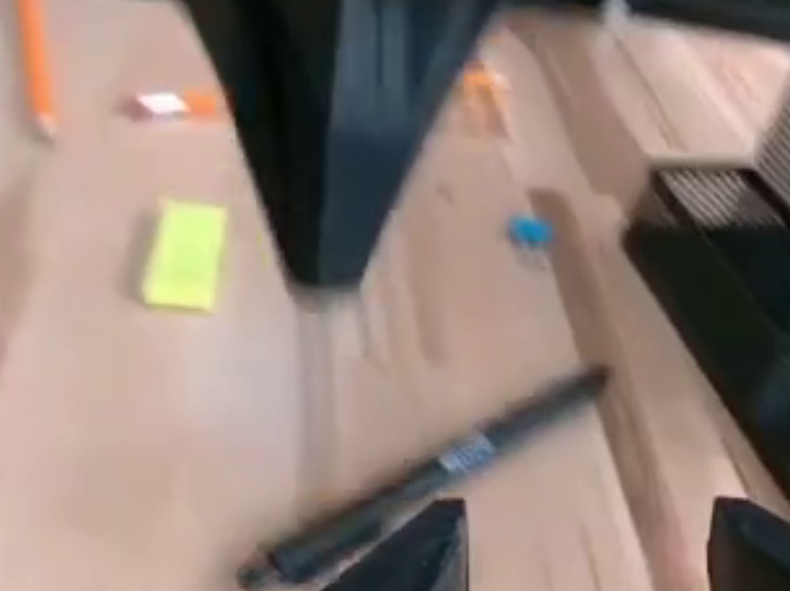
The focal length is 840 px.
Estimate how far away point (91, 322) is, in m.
0.26
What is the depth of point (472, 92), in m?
0.42
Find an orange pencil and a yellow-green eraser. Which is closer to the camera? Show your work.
Orange pencil: pixel (29, 6), depth ~ 37.3 cm
Yellow-green eraser: pixel (180, 278), depth ~ 27.9 cm
Compare the depths: 27.9 < 37.3
Answer: yellow-green eraser
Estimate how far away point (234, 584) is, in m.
0.21
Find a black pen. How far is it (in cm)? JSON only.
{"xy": [345, 530], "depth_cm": 22.5}
